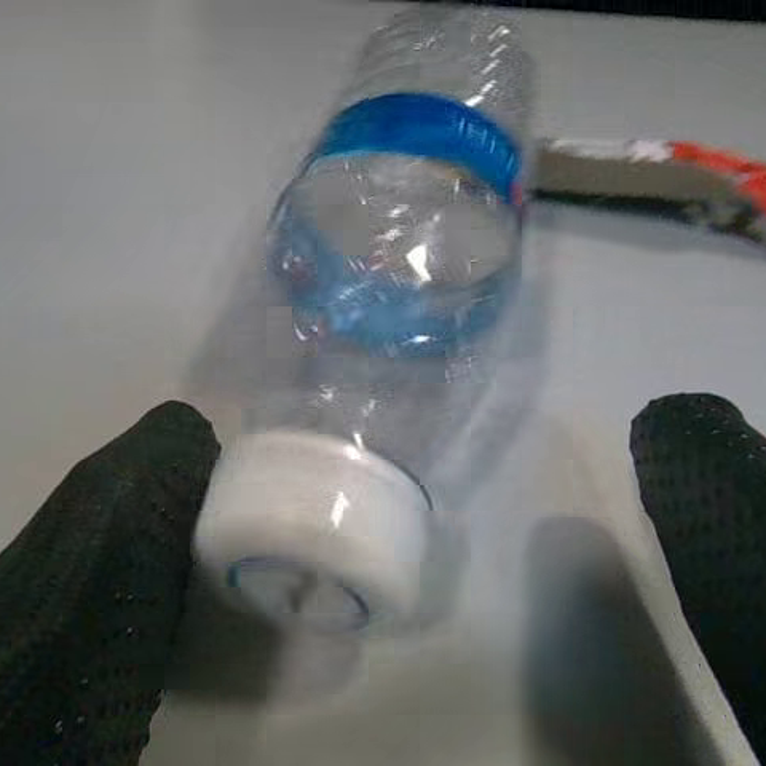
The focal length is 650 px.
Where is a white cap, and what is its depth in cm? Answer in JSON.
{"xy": [313, 527], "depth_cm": 6.5}
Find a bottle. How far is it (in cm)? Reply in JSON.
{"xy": [394, 248], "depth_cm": 10.0}
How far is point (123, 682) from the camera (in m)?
0.066
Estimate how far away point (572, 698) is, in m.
0.084
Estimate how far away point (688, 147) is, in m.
0.204
